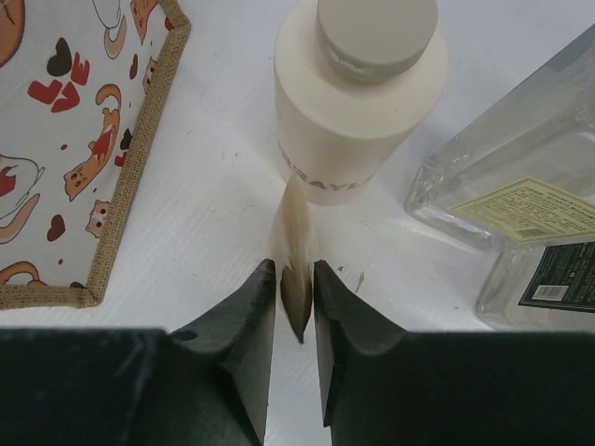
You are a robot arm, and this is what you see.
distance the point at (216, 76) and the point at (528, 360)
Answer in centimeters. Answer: 28.2
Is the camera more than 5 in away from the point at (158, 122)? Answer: yes
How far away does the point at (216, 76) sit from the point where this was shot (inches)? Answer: 10.8
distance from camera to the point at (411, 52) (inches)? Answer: 4.5
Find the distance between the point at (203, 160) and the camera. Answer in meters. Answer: 0.262
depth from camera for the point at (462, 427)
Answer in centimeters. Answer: 3.0
